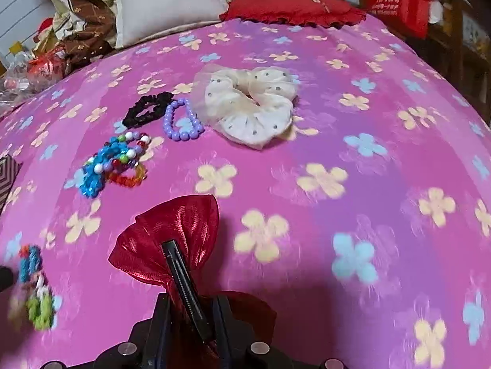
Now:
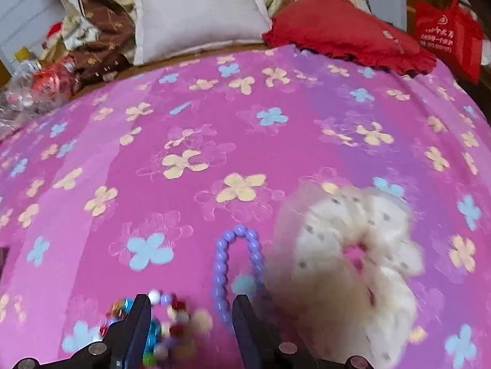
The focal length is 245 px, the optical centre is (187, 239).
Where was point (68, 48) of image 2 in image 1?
[59, 38]
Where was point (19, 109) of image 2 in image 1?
[16, 92]
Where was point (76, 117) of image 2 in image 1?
[71, 84]
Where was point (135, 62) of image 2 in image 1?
[117, 46]
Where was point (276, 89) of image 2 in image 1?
[218, 44]
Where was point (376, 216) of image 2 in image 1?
[260, 74]
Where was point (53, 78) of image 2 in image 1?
[47, 63]
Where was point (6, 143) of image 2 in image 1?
[8, 117]
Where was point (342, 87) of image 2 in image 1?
[269, 38]
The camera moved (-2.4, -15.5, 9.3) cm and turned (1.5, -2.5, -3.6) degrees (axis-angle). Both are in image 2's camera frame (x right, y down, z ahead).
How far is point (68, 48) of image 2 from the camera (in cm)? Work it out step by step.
Match in image 1: (59, 38)
Lens distortion: too large to triangulate
Depth ≈ 55.5 cm
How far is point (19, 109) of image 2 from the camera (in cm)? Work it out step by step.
Match in image 1: (16, 92)
Lens distortion: too large to triangulate
Depth ≈ 63.6 cm
